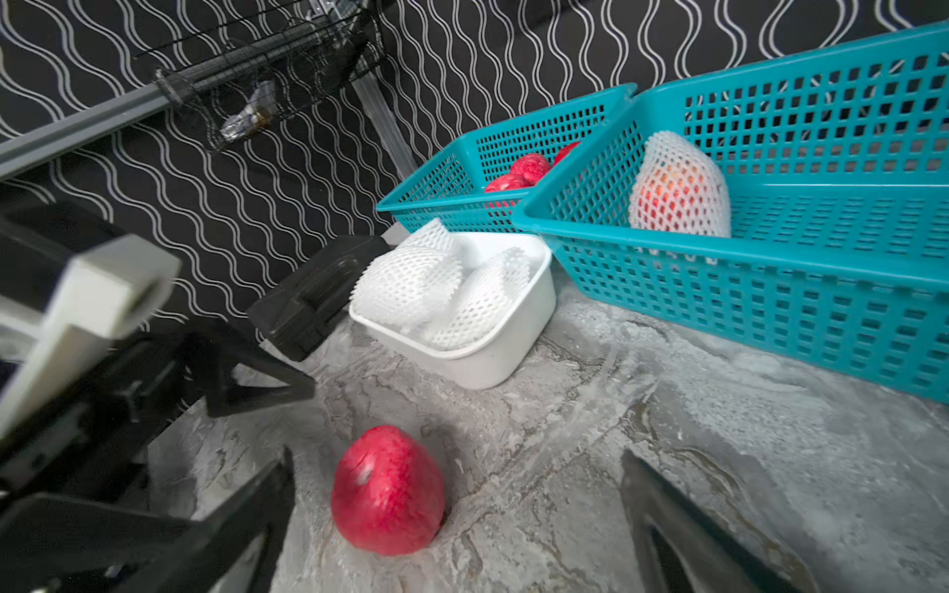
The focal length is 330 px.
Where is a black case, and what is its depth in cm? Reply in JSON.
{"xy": [298, 312], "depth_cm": 49.0}
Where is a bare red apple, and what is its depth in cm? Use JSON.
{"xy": [532, 165], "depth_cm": 50.5}
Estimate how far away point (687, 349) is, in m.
0.258
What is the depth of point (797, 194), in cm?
31.6
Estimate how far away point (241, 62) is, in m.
0.593
